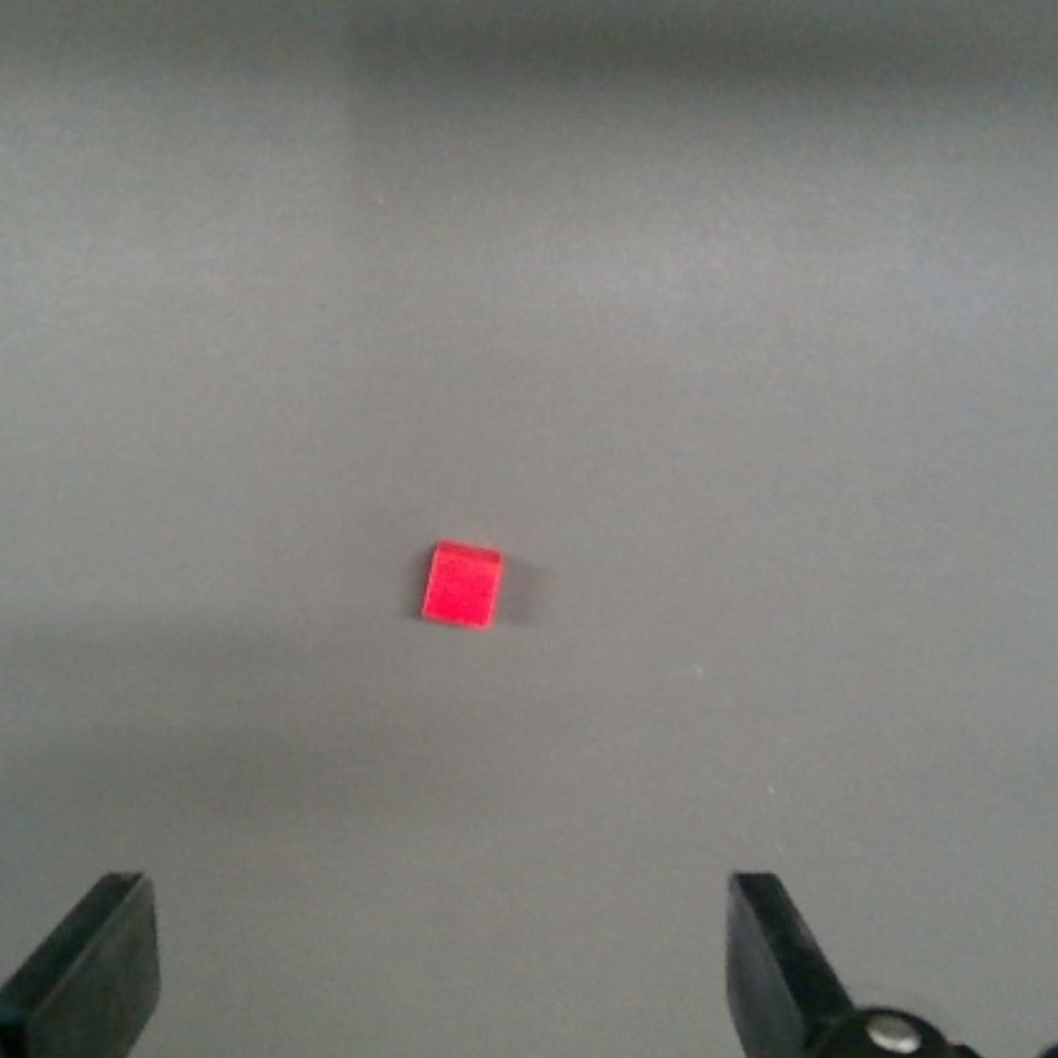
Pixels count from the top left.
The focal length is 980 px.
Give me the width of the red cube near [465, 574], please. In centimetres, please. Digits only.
4
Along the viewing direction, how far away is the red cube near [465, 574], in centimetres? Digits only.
53
